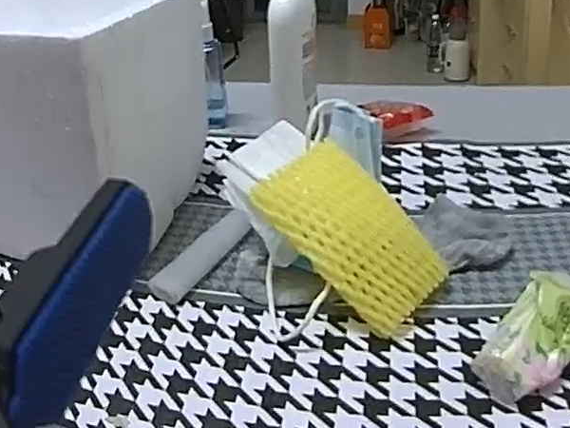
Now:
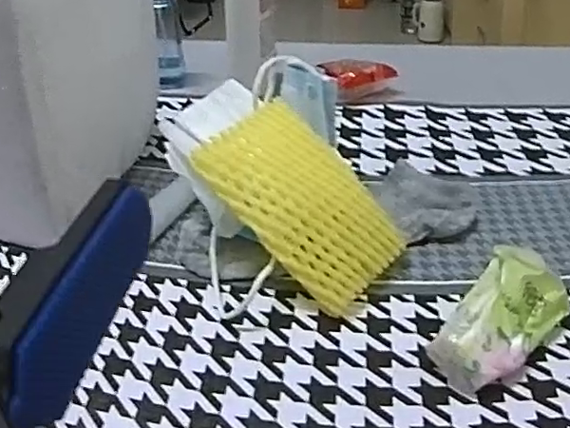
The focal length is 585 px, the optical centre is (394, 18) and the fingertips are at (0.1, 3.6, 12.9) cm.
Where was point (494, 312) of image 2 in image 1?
[532, 329]
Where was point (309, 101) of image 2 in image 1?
[356, 141]
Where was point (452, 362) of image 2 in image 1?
[495, 375]
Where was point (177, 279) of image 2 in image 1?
[234, 306]
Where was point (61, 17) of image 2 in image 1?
[122, 63]
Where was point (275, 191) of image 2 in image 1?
[330, 224]
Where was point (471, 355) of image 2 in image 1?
[513, 367]
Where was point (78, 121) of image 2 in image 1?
[136, 161]
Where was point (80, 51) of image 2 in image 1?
[139, 95]
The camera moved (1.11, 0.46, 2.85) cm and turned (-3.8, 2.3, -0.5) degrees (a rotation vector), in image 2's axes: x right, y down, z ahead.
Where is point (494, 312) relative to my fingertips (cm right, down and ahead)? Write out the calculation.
Same point in image 1: (532, 329)
Lens distortion: too large to triangulate
Depth by eye ~ 23.4 cm
Right of the camera ~ 4.4 cm
Down from the camera ~ 13.1 cm
Offset = (right, down, depth) - fingertips = (4.4, 13.1, 23.4) - (0.1, 3.6, 12.9) = (4.3, 9.5, 10.5) cm
Would the fingertips close on that exact spot? no
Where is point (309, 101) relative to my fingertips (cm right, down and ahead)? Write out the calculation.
Same point in image 1: (356, 141)
Lens distortion: small
Corrected for the turn = (356, 141) rotated by (3.8, -2.3, 0.5) degrees = (332, 101)
Parallax in x = 332 - 309 = 23 px
Pixels from centre = 332 - 394 = -62 px
Depth = (focal length * move right - pixels from centre * move ahead) / parallax = (585 * 1.11 - (-62) * 2.85) / 23 = (649.35 - (-176.7)) / 23 = 826.05 / 23 = 35.9 cm
Right of the camera = (x - centre x) * depth / focal length = (309 - 394) * 35.9 / 585 = -5.2 cm
Down from the camera = (y - centre y) * depth / focal length = (101 - 18) * 35.9 / 585 = 5.1 cm
Offset = (right, down, depth) - fingertips = (-5.2, 5.1, 35.9) - (0.1, 3.6, 12.9) = (-5.3, 1.5, 23.0) cm
Would the fingertips close on that exact spot? no
